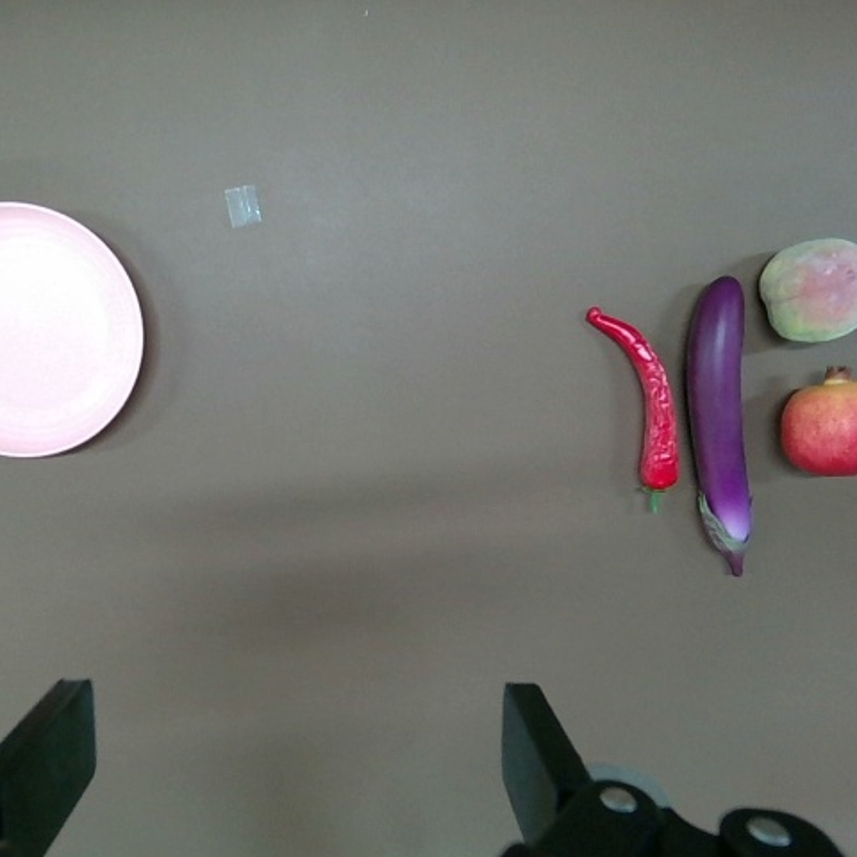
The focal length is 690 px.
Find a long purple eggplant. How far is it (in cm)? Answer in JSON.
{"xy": [718, 320], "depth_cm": 53.8}
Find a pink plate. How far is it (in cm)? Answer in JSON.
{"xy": [15, 311], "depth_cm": 55.5}
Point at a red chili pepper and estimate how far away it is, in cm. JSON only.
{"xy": [663, 454], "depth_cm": 56.1}
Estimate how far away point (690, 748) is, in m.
0.622
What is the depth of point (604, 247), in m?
0.559
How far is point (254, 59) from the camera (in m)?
0.535
